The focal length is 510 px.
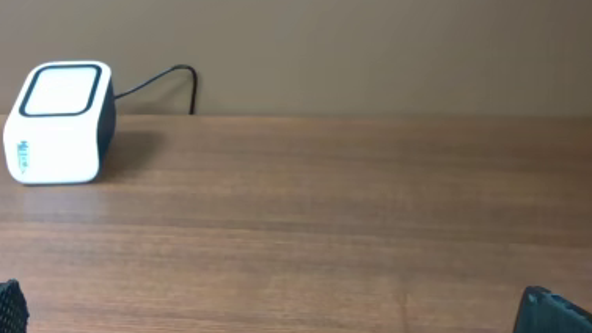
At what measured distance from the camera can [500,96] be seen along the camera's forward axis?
62.9cm

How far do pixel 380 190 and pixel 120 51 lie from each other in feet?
1.166

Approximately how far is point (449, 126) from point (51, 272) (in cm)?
45.0

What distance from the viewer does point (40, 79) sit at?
0.513m

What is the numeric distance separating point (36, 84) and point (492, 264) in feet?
1.501

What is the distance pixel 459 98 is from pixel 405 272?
0.314 m

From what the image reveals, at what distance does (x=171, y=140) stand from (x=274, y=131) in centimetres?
11.8

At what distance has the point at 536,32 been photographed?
1.923ft

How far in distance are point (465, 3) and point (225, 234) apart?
0.375 meters

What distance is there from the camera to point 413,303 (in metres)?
0.363

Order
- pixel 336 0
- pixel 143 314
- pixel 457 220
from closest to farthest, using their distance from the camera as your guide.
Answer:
pixel 143 314 < pixel 457 220 < pixel 336 0

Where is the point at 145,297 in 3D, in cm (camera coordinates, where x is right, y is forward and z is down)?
(-10.7, 36.2, 9.2)

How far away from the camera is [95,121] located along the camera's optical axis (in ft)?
1.557

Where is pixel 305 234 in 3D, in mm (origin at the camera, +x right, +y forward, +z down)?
(7, 427, 55)

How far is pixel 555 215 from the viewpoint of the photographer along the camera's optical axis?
17.81 inches

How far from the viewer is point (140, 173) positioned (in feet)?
1.676

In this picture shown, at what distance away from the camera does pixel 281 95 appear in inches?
24.78

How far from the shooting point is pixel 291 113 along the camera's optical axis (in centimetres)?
64.3

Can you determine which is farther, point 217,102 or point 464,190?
point 217,102

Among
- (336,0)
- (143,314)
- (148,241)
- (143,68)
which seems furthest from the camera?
(143,68)

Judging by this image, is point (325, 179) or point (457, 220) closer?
point (457, 220)

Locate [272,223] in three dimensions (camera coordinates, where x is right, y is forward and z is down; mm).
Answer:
(-21, 439, 48)

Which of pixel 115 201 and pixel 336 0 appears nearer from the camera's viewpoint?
pixel 115 201
